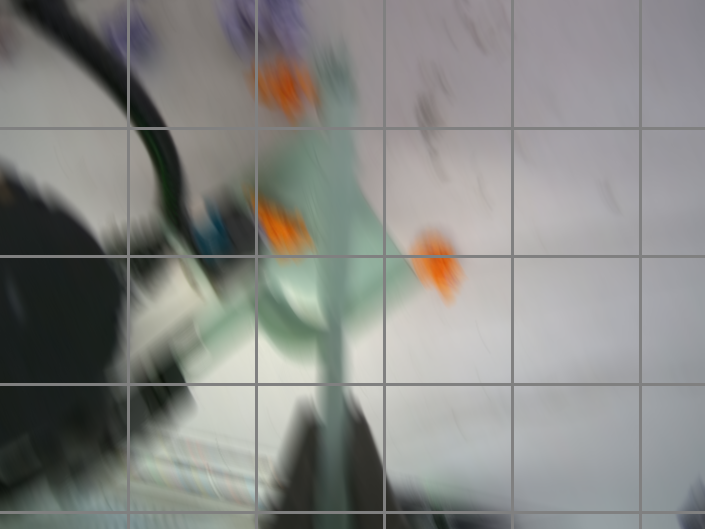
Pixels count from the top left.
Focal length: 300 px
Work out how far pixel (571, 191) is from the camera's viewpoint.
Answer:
~249 mm.
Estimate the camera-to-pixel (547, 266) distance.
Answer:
~264 mm.
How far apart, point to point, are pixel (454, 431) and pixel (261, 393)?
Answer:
~190 mm.
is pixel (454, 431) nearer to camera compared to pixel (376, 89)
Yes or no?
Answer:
No.
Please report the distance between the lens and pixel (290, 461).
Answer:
~72 mm.
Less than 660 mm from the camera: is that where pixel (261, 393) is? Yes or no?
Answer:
Yes.
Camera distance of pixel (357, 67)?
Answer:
~221 mm.
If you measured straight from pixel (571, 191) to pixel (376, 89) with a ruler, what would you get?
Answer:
~172 mm.
